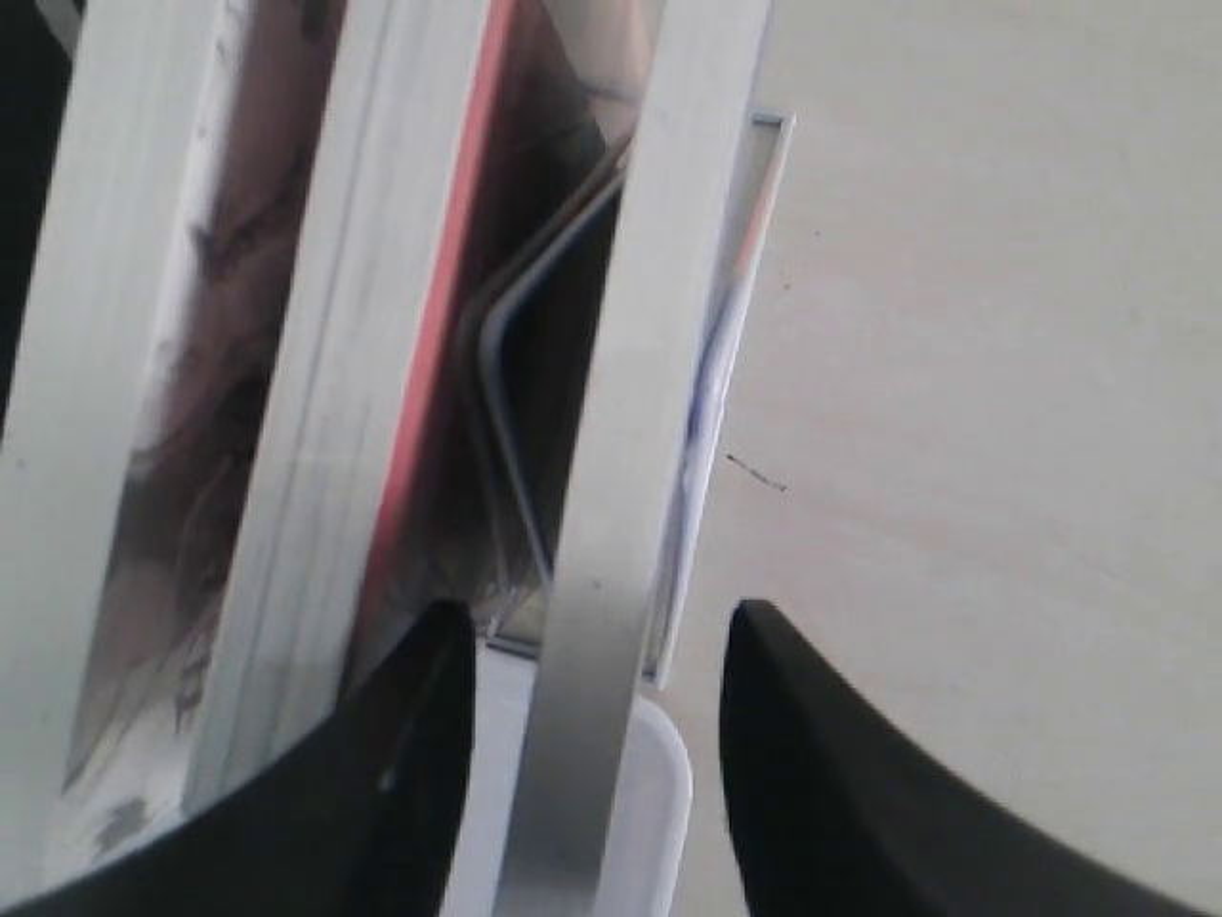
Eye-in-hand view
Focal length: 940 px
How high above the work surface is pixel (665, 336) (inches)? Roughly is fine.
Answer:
8 in
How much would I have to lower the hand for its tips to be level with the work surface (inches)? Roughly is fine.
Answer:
8 in
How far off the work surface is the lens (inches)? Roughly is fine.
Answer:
12 in
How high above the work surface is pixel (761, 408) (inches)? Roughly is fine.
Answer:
0 in
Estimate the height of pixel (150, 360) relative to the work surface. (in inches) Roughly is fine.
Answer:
8 in
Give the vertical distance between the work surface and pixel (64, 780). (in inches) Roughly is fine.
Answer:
8 in
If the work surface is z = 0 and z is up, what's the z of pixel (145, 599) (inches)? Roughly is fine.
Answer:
8 in
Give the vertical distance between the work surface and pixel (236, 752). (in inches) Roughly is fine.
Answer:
8 in
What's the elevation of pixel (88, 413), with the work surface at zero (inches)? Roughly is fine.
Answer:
8 in
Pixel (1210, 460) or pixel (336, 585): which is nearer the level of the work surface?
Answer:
pixel (1210, 460)
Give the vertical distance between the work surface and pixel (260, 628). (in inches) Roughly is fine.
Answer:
8 in
